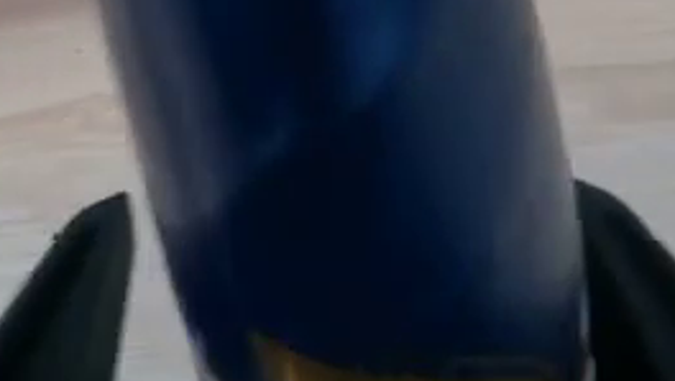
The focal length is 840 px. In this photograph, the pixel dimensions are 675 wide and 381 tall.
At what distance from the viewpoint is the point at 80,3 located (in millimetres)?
366

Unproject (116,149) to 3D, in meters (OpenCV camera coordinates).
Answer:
(-0.074, -0.013, 0.277)

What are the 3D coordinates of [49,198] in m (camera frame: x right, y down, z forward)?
(-0.092, 0.003, 0.263)

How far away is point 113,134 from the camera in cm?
28.4

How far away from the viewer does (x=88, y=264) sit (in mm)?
105

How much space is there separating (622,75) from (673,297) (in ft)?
0.623

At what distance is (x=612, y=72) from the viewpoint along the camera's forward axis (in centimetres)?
27.8

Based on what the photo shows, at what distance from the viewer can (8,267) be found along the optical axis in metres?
0.241

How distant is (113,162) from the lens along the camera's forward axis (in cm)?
27.3

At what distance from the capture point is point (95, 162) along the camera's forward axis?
27.4 cm

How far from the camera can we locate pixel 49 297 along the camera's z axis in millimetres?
99

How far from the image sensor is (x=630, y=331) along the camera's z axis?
3.90 inches

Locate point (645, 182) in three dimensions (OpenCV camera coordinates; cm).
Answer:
(8.5, -0.2, 23.7)
